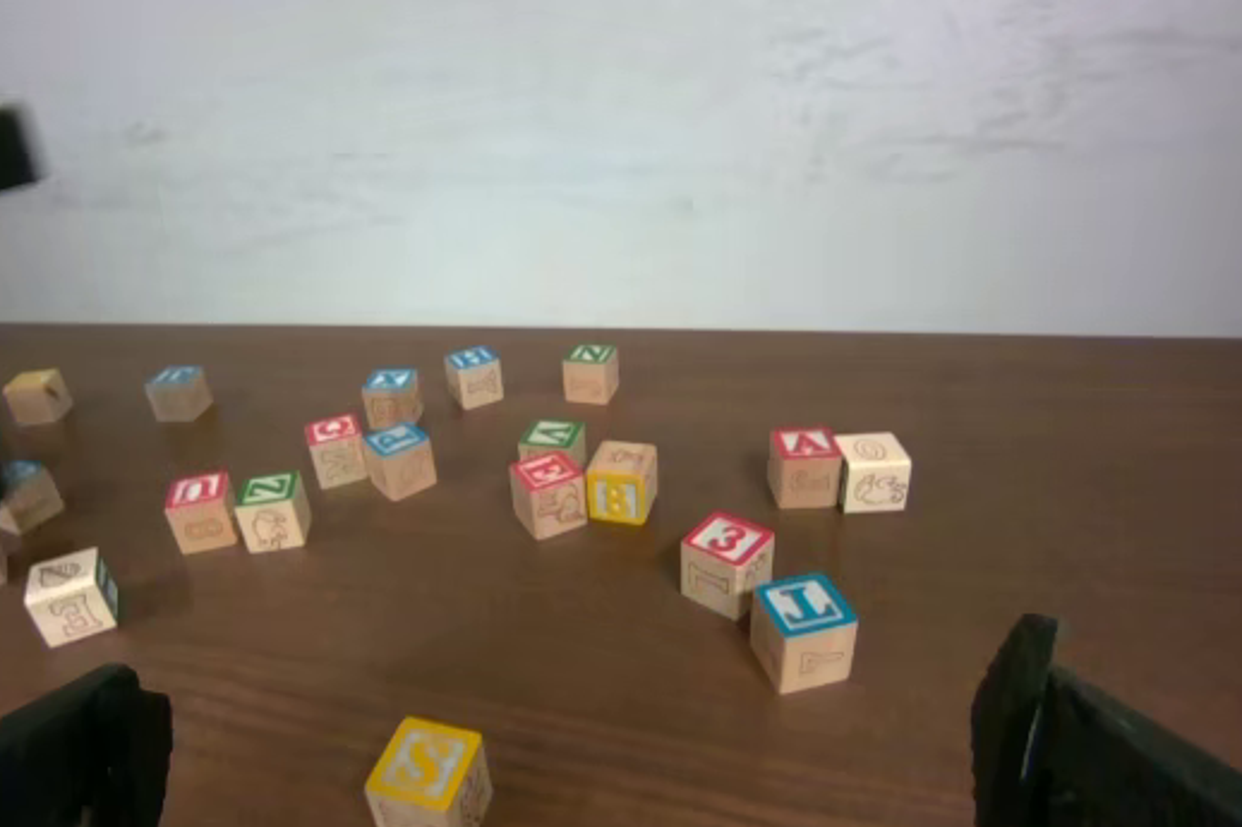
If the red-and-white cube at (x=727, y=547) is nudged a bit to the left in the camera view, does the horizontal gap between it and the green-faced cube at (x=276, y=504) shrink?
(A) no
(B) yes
(B) yes
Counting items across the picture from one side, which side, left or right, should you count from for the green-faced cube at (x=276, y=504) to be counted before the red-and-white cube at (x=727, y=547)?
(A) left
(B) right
(A) left
